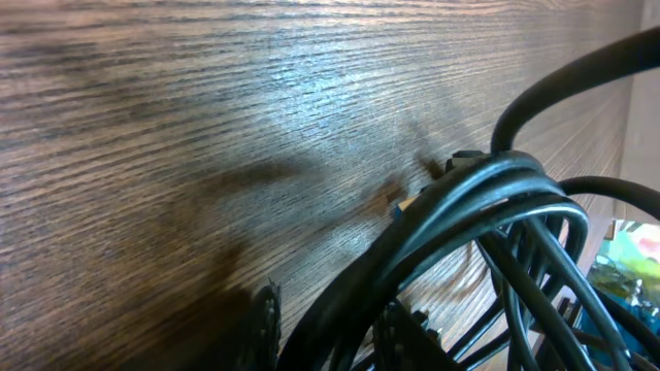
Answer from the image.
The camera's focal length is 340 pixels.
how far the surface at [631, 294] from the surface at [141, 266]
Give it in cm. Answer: About 250 centimeters.
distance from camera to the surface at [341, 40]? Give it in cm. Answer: About 11 centimeters.
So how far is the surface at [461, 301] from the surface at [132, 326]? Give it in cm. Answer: About 18 centimeters.
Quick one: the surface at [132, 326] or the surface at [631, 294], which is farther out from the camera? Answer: The surface at [631, 294].
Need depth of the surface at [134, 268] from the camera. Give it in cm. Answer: About 7 centimeters.
